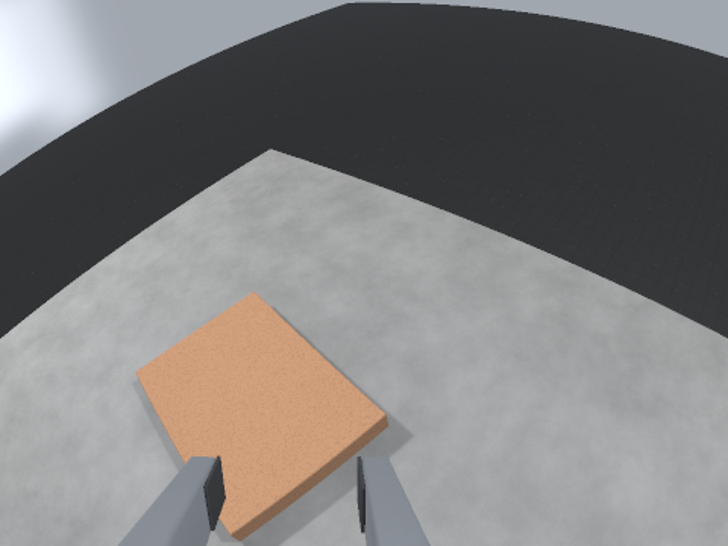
<question>What is the true 3D distance from the spot at pixel (693, 170) to the box seen at (258, 410)? Measure in inches. Just the number.</question>
<answer>82.1</answer>
<question>Where along the depth axis is the spot at pixel (28, 486), counting from the camera? Measure in inches. Just the number.</question>
<answer>13.2</answer>
<question>What's the difference between how far the spot at pixel (387, 304) is and how far the box seen at (258, 410) is from the camera? Measure in inches. Just the number.</question>
<answer>3.8</answer>
<question>Give me the range from the camera to the spot at pixel (422, 379). Measure in inches. Just the number.</question>
<answer>15.3</answer>
<question>In terms of distance to the camera, which is greater: the spot at pixel (586, 389) or the spot at pixel (693, 170)?</question>
<answer>spot at pixel (693, 170)</answer>
<question>Could you estimate how far the spot at pixel (583, 425) is from the camera? Measure in inches. Just the number.</question>
<answer>12.9</answer>
<question>How far back from the lens is the spot at pixel (345, 405)? Measure in inches. Just the number.</question>
<answer>14.0</answer>
